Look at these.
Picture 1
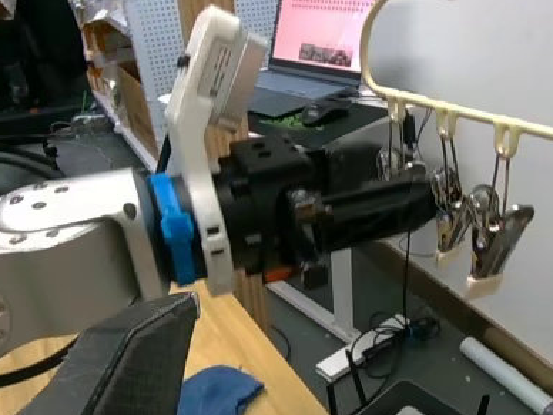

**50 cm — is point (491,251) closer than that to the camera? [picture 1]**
Yep.

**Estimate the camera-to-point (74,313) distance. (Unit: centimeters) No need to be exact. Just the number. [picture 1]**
22

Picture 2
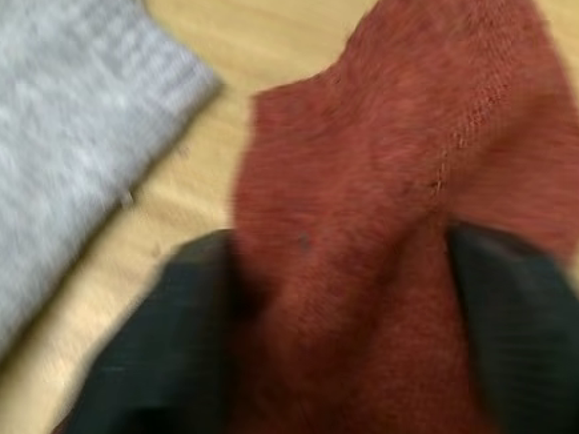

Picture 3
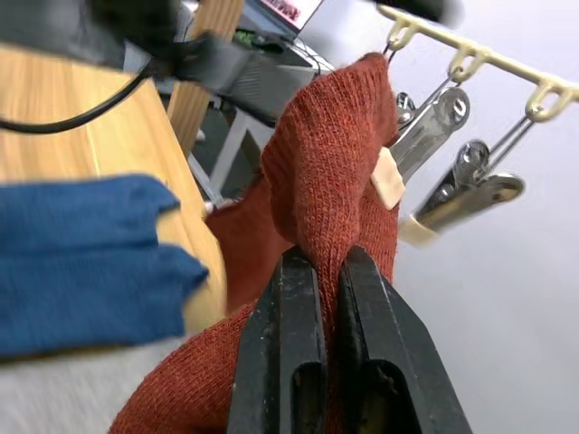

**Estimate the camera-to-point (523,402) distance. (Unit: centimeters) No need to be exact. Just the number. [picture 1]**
119

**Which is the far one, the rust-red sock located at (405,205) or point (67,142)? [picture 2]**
point (67,142)

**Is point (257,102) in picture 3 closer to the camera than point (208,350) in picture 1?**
Yep.

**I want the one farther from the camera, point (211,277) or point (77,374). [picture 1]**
point (211,277)

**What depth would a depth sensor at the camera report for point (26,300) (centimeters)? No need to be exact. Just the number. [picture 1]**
21

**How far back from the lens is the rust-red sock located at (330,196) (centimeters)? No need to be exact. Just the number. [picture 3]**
8

